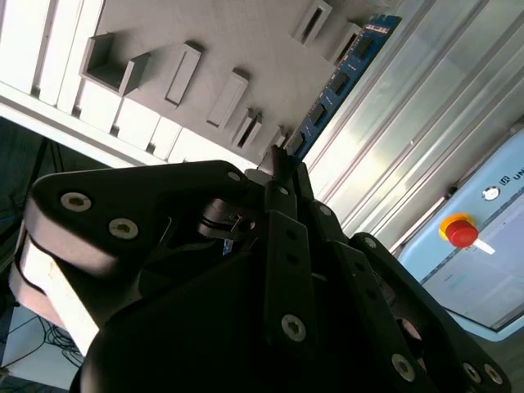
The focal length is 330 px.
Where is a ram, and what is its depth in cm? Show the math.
Location: (344, 69)
Opposite edges: (290, 153), (387, 15)
Size in pixels = sqrt((387 - 290)^2 + (153 - 15)^2) = 169 px
True size ≈ 7.8 cm
Depth = focal length * true size / size in pixels = 330 * 7.8 / 169 = 15.2 cm
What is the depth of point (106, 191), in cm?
8.1
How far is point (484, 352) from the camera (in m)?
0.094
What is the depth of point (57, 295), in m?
0.074
